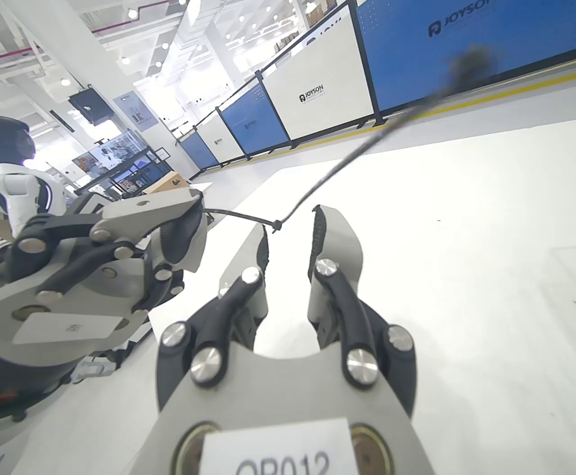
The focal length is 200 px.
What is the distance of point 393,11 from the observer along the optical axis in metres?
1.47

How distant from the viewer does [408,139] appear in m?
1.62

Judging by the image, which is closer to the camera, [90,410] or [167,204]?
[167,204]

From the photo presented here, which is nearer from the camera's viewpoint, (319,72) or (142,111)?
(319,72)

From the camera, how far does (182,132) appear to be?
408.3 centimetres

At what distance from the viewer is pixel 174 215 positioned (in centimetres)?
11.6

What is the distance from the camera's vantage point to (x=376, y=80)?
1817mm

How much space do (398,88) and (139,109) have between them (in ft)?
12.48

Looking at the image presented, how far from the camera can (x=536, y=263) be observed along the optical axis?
0.621ft

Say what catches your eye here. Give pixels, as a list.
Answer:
- thin black zip tie [276, 226]

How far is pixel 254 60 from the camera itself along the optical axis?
164.21 inches

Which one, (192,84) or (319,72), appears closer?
(319,72)

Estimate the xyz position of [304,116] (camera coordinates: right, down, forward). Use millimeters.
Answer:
(33, -1298, 2447)

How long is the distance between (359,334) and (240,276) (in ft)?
0.16

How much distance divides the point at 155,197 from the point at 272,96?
2.82 meters

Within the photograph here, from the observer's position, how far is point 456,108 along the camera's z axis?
1584mm

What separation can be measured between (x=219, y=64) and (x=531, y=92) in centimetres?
517.5

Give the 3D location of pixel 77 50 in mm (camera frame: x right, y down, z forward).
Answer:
(-2904, -2235, 2560)
